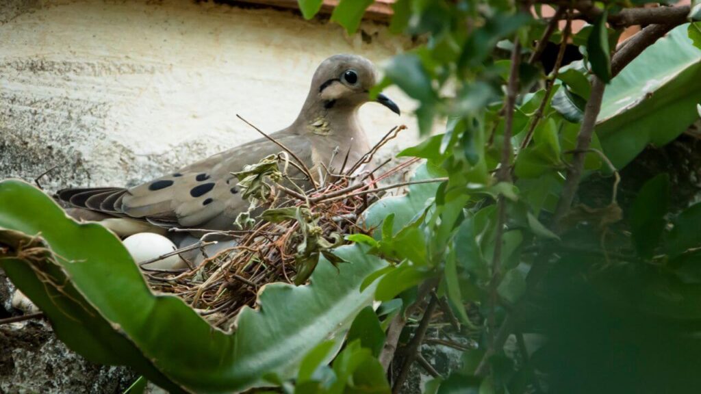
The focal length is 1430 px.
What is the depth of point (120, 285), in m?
0.637
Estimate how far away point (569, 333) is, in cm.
53.1
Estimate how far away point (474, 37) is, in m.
0.512
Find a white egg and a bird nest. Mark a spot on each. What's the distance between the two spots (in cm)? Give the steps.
White egg: pixel (153, 251), depth ≈ 85.9 cm
Bird nest: pixel (279, 231), depth ≈ 80.1 cm
Gap across the image ≈ 8.0 cm
Depth gap = 85.9 − 80.1 = 5.8 cm
Total distance = √(gap across the image² + depth gap²) = √(8.0² + 5.8²) = 9.9 cm
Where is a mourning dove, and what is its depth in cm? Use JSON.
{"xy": [214, 172], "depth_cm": 93.5}
